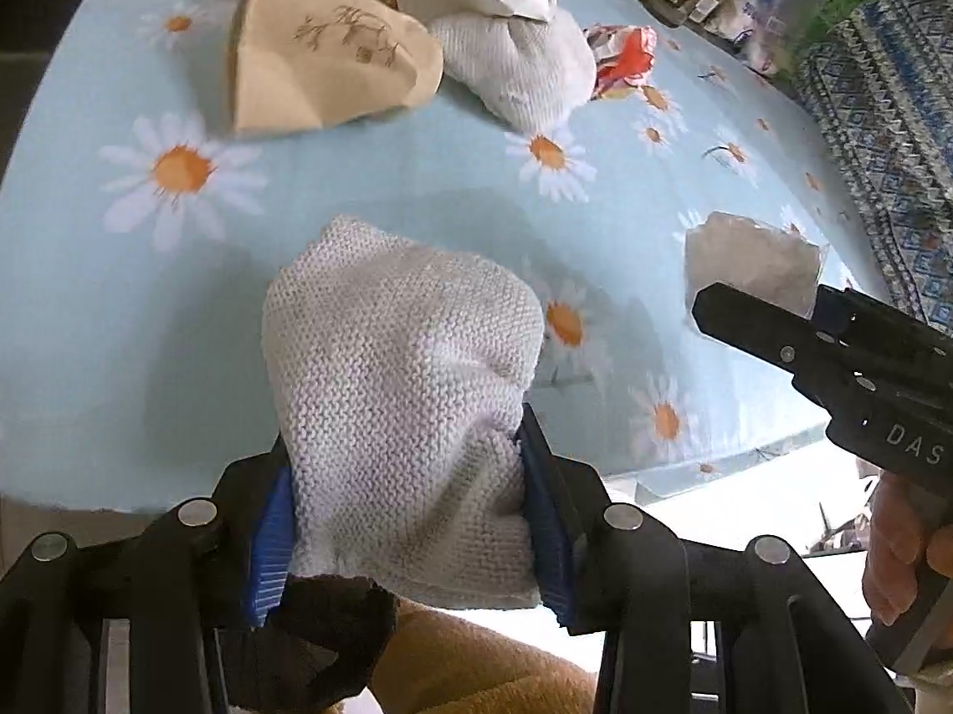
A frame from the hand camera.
If this photo were mirrored left to right, would the brown paper bag located at (321, 53) end up on the right half?
yes
Poking the brown paper bag located at (321, 53) so it moves away from the image's vertical centre line: left or right side?
right
